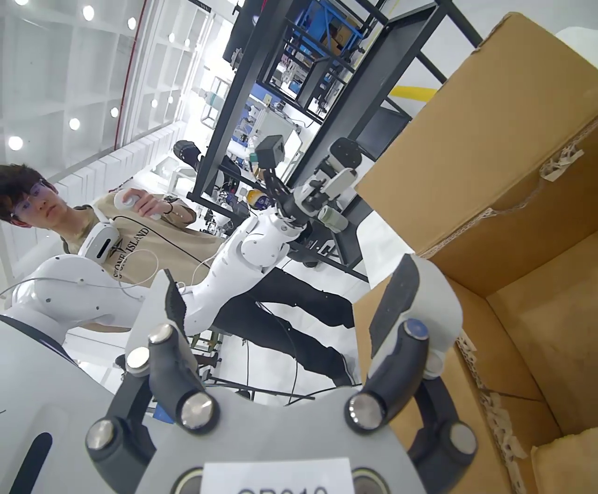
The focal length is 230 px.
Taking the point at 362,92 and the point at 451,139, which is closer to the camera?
the point at 451,139

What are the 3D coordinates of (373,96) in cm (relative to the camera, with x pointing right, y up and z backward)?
(21.2, 39.4, -57.9)

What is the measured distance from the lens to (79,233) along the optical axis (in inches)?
29.55

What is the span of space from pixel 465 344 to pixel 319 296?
86.4 cm

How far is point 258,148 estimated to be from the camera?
35.0 centimetres

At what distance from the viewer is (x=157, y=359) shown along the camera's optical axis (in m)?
0.07

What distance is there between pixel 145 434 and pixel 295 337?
3.264 feet

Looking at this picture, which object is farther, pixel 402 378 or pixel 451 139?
pixel 451 139

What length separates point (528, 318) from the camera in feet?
0.88

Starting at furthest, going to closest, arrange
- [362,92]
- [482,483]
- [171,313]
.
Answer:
[362,92] → [482,483] → [171,313]

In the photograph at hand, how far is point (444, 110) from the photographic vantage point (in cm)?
21.2

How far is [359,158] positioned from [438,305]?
0.37m

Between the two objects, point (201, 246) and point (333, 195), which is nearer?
point (333, 195)

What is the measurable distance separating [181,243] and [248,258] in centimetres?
47.5

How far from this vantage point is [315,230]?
1.46 meters

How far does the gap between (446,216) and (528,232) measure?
0.10 m

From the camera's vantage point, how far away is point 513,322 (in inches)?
11.01

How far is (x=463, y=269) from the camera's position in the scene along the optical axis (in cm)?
28.8

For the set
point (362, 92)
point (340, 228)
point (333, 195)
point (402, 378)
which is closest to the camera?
point (402, 378)

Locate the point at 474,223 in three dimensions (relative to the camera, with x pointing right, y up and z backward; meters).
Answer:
(0.203, 0.024, -0.246)

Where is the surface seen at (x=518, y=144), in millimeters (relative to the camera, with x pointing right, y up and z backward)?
(217, 98, -201)

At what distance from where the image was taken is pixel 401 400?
62mm

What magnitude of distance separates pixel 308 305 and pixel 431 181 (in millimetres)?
872
